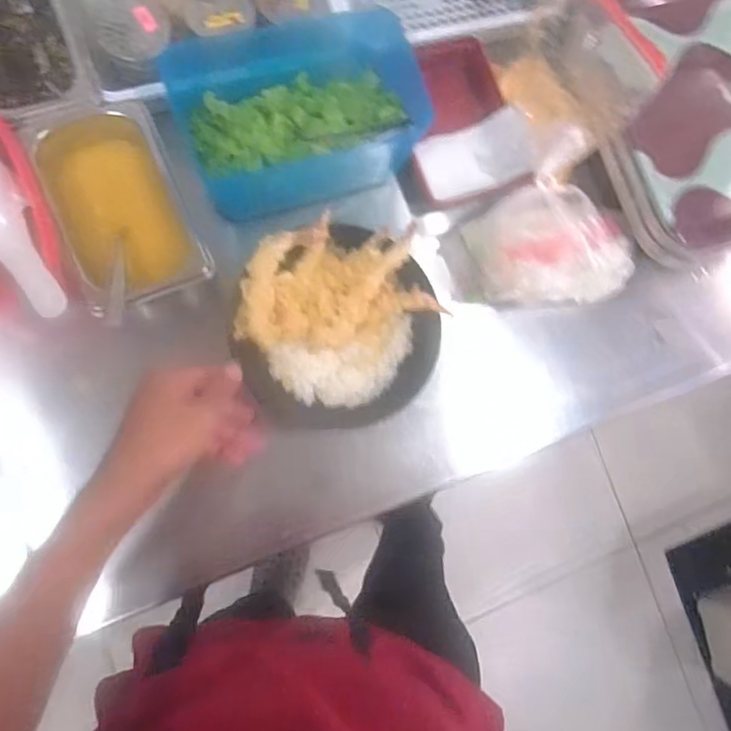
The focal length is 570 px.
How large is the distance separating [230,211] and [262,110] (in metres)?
0.104

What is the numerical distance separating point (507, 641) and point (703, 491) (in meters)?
0.621

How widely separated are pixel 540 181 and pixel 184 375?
1.243 feet

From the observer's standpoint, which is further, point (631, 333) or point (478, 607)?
point (478, 607)

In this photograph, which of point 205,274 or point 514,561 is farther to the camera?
point 514,561

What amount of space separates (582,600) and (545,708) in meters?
0.269

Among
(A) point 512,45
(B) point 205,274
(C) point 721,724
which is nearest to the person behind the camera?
(B) point 205,274

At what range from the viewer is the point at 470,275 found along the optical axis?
605mm

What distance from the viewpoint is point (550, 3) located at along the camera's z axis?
0.604 m

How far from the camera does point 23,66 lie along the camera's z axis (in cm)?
58.3

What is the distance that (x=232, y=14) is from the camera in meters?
0.532

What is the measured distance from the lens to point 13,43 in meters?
0.576

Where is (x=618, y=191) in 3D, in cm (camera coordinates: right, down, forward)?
(28.0, -19.0, 61.2)

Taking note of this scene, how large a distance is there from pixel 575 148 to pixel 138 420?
0.465 metres

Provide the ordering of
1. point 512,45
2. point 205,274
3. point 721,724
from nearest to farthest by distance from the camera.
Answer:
point 205,274 → point 512,45 → point 721,724

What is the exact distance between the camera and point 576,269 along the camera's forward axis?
21.58 inches

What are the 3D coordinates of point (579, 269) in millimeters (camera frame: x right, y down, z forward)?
(211, -93, 549)

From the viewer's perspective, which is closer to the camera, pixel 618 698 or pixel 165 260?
pixel 165 260

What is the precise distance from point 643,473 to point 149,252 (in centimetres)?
127.0

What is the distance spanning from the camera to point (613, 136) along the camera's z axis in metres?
0.583

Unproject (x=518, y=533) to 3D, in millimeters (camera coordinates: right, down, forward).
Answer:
(383, 417, 1386)

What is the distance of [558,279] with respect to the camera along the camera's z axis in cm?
54.8

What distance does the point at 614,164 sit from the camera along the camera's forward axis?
1.974 ft
